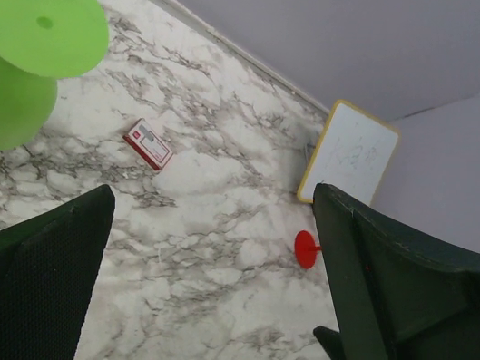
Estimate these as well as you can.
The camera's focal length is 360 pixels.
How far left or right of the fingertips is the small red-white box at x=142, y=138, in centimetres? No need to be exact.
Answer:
Probably 11 centimetres to the left.
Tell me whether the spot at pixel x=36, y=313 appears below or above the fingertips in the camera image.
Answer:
The spot at pixel x=36, y=313 appears below the fingertips in the camera image.
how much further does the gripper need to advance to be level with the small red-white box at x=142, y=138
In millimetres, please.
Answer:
247 millimetres in the pointing direction.
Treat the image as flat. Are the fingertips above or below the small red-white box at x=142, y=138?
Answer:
The fingertips appear below the small red-white box at x=142, y=138 in the image.
